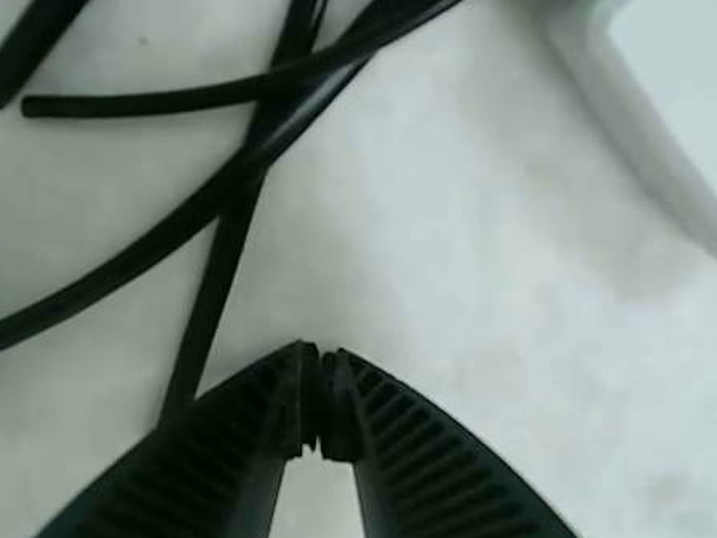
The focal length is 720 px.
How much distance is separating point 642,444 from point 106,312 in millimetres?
102

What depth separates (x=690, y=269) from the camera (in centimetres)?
12.7

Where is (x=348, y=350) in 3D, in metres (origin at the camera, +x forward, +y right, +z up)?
(0.131, -0.002, -0.015)

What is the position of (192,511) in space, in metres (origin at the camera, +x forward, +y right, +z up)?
(0.087, -0.020, -0.029)

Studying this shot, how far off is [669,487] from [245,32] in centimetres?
11.4

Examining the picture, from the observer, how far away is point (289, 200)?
12.1 centimetres

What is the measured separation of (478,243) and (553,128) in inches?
0.88

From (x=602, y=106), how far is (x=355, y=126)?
0.038 metres

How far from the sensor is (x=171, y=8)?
110mm

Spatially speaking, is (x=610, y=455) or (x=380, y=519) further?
(x=610, y=455)

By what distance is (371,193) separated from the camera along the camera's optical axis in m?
0.121

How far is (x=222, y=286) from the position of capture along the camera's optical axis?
0.401 feet

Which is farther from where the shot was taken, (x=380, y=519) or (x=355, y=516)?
(x=355, y=516)

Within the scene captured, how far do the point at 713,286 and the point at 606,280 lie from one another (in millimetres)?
19

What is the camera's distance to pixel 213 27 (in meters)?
0.112

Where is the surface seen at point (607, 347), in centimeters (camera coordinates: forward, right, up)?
(13.2, 4.5, -1.4)

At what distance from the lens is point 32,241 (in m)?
0.123

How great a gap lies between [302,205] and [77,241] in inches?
1.54

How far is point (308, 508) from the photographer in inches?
5.65

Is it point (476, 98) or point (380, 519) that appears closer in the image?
point (380, 519)

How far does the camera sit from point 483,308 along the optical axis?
0.422ft
